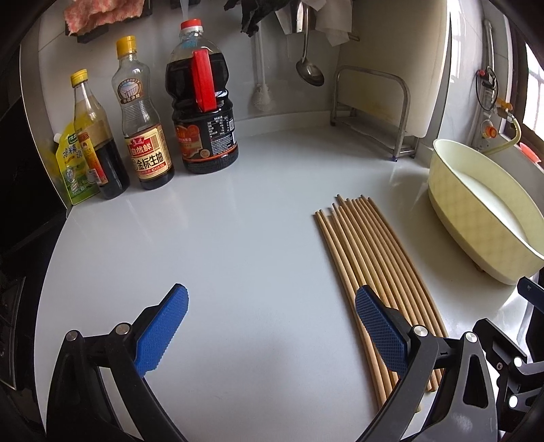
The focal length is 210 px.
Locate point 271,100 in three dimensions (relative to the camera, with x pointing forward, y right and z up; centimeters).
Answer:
(39.2, -0.2, 27.5)

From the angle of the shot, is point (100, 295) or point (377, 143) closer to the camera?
point (100, 295)

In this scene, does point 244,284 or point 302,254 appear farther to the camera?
point 302,254

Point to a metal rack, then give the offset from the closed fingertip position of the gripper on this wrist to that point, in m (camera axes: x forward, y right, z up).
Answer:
(374,112), offset (0.219, 0.214, 0.275)

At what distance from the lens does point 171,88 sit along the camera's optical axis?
0.23m

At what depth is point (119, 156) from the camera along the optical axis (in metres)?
0.29

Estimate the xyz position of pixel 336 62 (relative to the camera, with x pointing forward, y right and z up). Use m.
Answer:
(0.377, 0.157, 0.407)

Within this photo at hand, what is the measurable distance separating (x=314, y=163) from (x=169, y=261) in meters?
0.27

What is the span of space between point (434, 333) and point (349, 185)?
0.744 ft

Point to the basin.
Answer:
(483,218)

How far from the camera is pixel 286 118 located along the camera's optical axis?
44.0cm

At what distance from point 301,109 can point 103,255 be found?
496 mm

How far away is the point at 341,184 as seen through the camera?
0.29 m

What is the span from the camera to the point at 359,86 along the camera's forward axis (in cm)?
35.1

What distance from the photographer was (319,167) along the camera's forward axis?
1.068 ft

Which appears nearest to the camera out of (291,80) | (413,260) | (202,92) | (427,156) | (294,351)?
(294,351)

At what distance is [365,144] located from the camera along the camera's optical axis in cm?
40.1

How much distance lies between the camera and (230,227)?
9.28 inches
